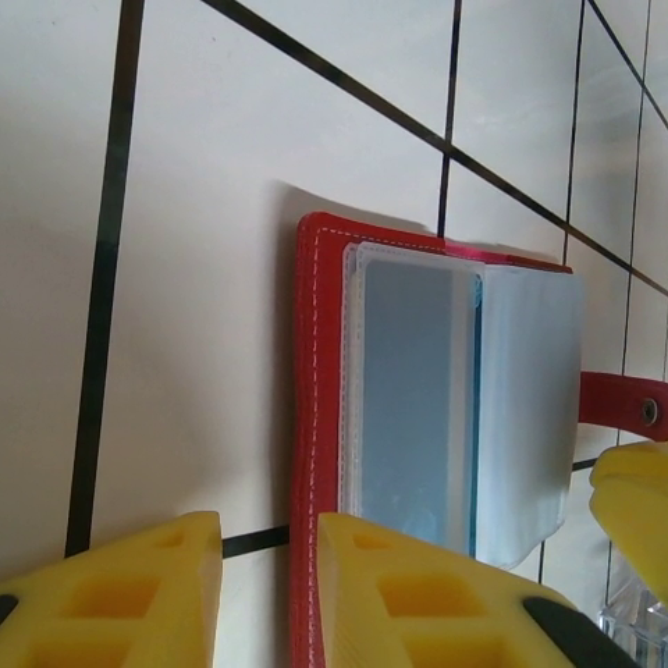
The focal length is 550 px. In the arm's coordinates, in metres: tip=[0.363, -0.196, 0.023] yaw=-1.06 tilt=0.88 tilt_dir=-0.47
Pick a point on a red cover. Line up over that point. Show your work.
Red cover: pixel (615, 397)
Spot straight below the gripper: (219, 518)
Error right in the image ≈ 0.167 m
Error up in the image ≈ 0.010 m
Image right, in the arm's axes = (cos(yaw), sin(yaw)) = (cos(-1.06), sin(-1.06)) = (0.489, -0.872)
Image up, in the arm's axes = (-sin(yaw), cos(yaw)) = (0.872, 0.489)
Move = error right * image right + error up * image up = 0.167 * (0.489, -0.872) + 0.010 * (0.872, 0.489) = (0.090, -0.141) m
Goal = tip + move = (0.363, -0.196) + (0.090, -0.141) = (0.453, -0.337) m
Length of the move = sqrt(0.090^2 + (-0.141)^2) = 0.167 m
Lined up before the move (within 0.02 m)? 0.167 >= 0.02, so no
